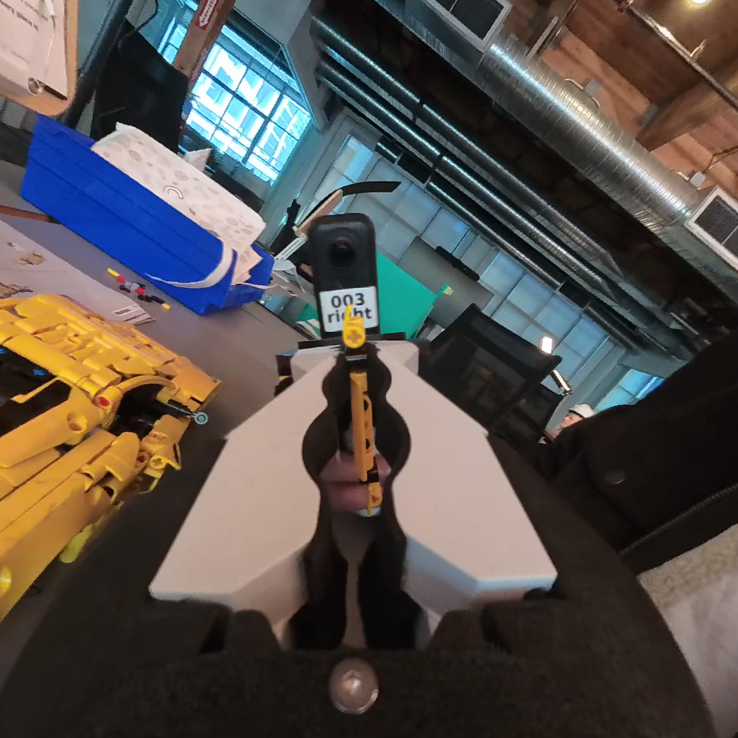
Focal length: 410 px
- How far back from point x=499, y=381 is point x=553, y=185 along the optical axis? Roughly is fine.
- 13 ft
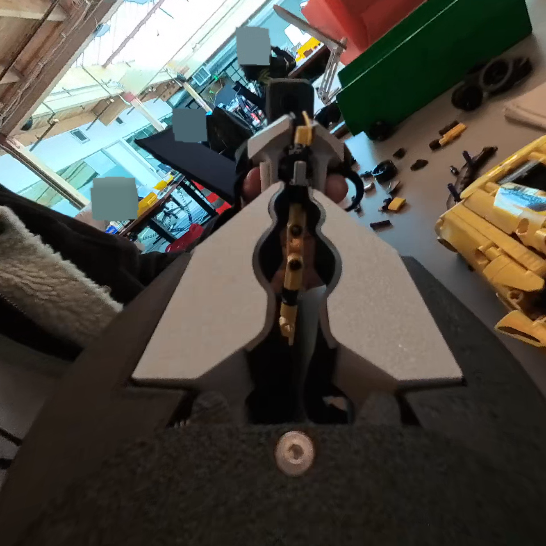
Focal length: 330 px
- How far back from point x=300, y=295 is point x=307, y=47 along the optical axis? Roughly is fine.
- 8 ft
